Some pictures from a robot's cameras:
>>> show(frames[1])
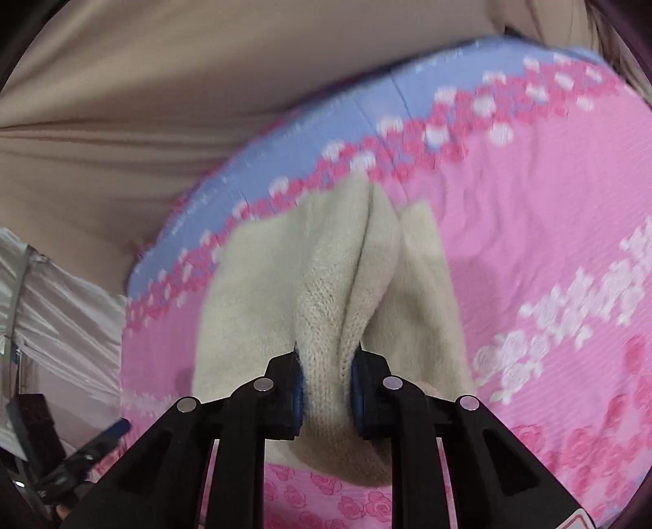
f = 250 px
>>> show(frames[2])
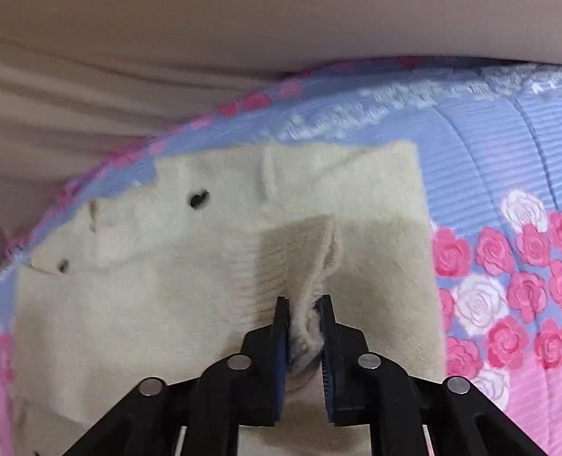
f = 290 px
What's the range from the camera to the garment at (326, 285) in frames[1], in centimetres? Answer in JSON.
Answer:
{"estimate_cm": 12}
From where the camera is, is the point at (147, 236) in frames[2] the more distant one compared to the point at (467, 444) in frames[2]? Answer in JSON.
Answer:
{"estimate": true}
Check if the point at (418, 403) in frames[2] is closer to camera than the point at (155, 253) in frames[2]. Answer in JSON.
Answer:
{"estimate": true}
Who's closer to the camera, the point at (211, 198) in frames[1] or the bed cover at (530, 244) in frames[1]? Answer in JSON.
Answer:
{"estimate": "bed cover at (530, 244) in frames[1]"}
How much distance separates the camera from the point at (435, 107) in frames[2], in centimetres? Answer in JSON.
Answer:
{"estimate_cm": 19}
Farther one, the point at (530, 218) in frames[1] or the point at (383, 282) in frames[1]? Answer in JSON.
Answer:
{"estimate": "point at (530, 218) in frames[1]"}
